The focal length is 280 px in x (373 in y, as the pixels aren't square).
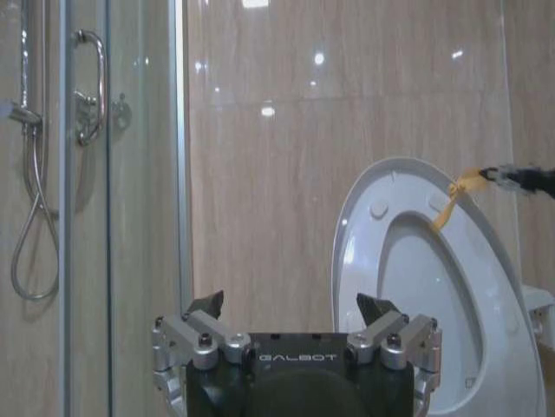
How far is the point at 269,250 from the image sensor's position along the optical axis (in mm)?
901

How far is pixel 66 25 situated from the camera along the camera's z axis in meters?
0.48

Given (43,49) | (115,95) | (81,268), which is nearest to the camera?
(81,268)

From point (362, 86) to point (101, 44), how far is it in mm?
742

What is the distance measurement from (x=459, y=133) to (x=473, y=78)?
0.15 meters

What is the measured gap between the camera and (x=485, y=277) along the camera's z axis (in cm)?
57.2

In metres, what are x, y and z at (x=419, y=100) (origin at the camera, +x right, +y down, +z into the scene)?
(0.470, -0.279, 0.933)

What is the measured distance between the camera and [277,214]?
91.4cm

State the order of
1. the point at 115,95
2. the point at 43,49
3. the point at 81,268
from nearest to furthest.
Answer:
1. the point at 81,268
2. the point at 115,95
3. the point at 43,49

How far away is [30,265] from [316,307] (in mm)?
905

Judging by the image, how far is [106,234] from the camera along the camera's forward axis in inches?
19.83

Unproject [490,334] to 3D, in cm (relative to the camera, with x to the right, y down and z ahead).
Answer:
(41.1, 17.6, 53.9)

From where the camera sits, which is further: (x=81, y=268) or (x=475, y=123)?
(x=475, y=123)

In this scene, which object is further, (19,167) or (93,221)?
(19,167)

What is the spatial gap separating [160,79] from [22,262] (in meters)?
0.62

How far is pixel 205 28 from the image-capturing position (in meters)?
0.97

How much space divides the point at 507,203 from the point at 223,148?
3.064 ft

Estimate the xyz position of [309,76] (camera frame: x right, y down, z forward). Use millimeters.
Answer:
(104, -343, 949)

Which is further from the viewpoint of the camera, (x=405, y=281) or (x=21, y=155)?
(x=21, y=155)

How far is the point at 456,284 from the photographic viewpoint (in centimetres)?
60.7

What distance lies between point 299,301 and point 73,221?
2.022ft

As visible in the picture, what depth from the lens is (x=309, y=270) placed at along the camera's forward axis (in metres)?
0.89

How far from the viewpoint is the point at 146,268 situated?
2.220ft
